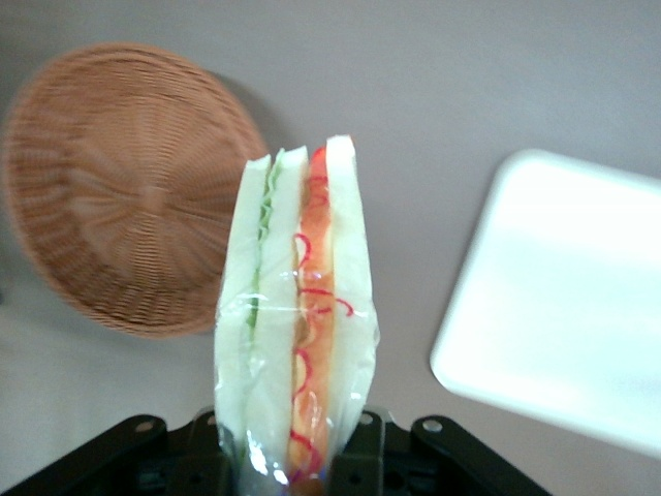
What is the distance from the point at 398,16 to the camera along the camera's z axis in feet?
1.215

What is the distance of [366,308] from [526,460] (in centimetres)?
47.1

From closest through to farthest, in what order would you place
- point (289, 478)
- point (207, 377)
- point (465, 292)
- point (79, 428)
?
point (289, 478) < point (465, 292) < point (207, 377) < point (79, 428)

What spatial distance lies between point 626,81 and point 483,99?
122 mm

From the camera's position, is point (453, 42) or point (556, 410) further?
point (556, 410)

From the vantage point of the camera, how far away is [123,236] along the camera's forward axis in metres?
0.456

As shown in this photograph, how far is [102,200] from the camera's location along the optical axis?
1.475ft

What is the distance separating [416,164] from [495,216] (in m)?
0.094

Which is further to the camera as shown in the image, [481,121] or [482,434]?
[482,434]

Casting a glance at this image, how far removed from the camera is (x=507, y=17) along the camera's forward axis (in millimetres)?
358

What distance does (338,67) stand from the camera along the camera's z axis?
1.279 feet

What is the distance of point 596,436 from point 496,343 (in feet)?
0.534

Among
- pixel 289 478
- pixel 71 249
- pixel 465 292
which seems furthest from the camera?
pixel 71 249

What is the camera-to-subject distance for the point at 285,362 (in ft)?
0.385

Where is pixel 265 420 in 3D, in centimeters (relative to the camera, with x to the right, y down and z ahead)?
(-1.9, 4.6, 11.1)

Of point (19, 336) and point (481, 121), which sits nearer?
point (481, 121)

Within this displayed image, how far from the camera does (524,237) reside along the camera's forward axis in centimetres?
40.3

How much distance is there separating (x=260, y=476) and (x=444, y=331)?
0.368 meters

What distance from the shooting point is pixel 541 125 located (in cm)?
37.7

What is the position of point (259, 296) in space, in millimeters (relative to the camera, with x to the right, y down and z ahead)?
(-23, 14, 128)

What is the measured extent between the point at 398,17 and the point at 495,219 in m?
0.215

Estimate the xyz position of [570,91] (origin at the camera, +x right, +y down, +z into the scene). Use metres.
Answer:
(0.218, -0.149, 0.366)

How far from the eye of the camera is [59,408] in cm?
56.1
